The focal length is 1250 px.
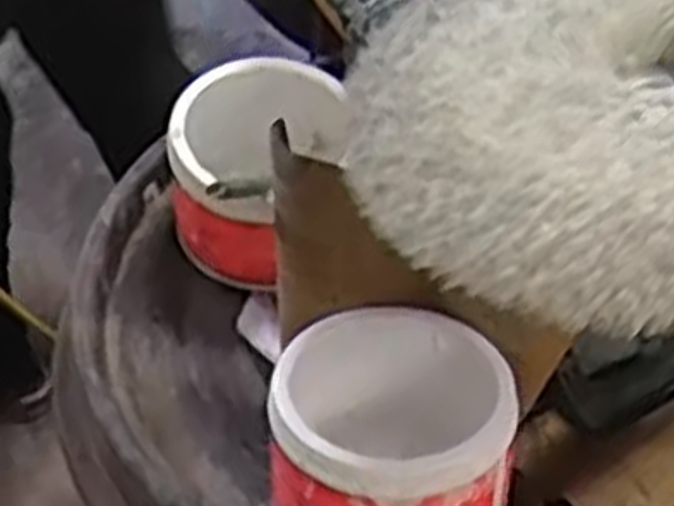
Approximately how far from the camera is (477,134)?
18.64 inches

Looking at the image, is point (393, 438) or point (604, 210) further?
point (393, 438)

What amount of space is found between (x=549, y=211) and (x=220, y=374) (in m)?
0.244

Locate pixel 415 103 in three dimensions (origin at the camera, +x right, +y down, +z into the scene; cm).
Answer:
(3.1, -5.9, 49.5)

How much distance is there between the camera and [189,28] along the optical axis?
223.1cm

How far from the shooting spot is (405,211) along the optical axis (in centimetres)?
47.4

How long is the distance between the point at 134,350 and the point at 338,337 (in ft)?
0.373

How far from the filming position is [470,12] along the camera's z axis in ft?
1.731

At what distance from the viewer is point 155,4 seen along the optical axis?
138.9 cm

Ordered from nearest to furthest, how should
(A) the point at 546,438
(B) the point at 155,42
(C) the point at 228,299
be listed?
(A) the point at 546,438 < (C) the point at 228,299 < (B) the point at 155,42

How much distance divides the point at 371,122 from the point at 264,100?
165mm

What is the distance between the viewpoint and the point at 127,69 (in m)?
1.397

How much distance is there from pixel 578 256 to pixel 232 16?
1757 millimetres

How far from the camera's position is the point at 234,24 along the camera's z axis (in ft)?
6.988

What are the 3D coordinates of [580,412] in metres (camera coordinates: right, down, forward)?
(0.117, 0.076, 0.592)

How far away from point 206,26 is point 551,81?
1.779 m

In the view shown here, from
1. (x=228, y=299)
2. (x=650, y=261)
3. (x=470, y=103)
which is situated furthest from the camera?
(x=228, y=299)

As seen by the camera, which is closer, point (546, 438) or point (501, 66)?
point (501, 66)

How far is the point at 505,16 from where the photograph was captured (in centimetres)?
51.9

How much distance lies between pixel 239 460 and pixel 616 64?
0.258 m

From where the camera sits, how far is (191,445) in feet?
1.986

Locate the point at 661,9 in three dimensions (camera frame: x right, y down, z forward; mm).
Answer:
(134, -101, 510)
